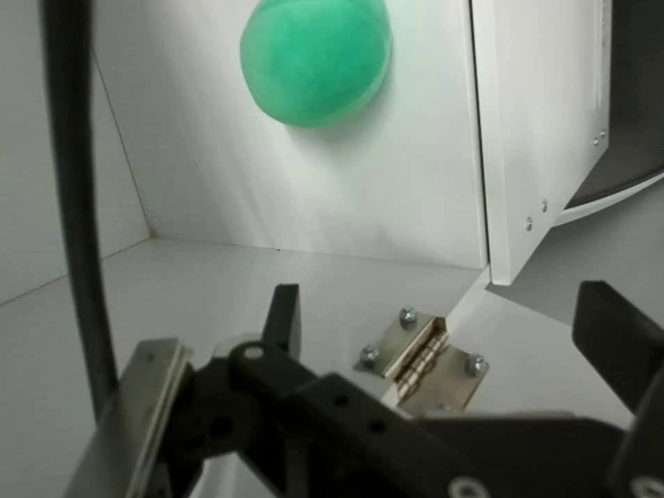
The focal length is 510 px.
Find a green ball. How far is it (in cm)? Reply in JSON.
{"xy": [317, 59], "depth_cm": 19.9}
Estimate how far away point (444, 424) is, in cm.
9.1
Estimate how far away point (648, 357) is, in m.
0.125
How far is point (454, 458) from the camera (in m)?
0.075
